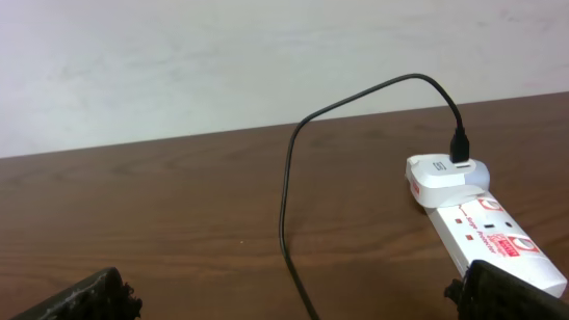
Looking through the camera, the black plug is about 0.33 meters away.
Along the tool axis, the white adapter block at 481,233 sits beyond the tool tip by 0.18 meters.
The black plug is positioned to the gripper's right.
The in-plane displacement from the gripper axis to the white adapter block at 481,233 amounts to 0.17 meters right and 0.10 meters down.
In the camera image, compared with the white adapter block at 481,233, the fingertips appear lower.
